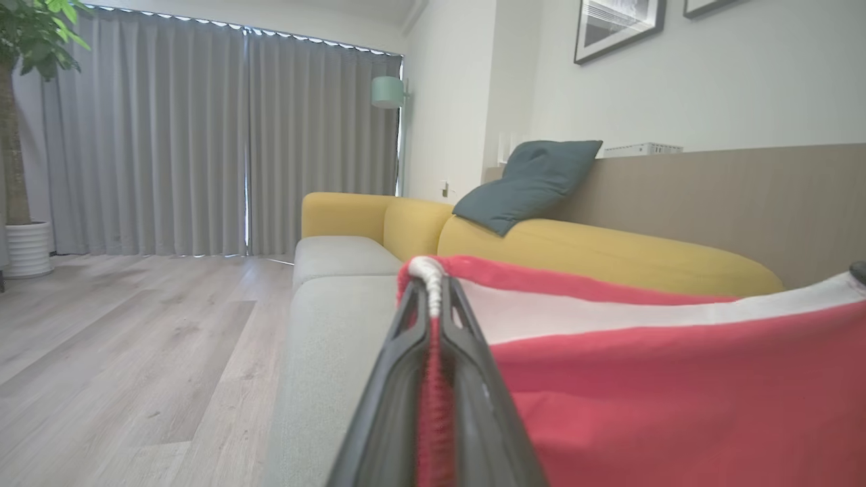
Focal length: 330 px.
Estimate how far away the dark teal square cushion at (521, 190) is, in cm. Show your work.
Physical span ≈ 41.6 cm
Endpoints: (483, 227), (575, 140)
Span in the image = √((575 - 483)² + (227 - 140)²) = 127 px
Depth = focal length · physical span / span in the image = 330 · 41.6 / 127 = 108.1 cm
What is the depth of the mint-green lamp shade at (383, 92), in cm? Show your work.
Physical span ≈ 29.3 cm
Endpoints: (371, 92), (404, 92)
Span in the image = 404 - 371 = 33 px
Depth = focal length · physical span / span in the image = 330 · 29.3 / 33 = 293.0 cm
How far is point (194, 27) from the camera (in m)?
2.745
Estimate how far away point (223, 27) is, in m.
2.820
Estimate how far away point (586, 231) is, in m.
0.812
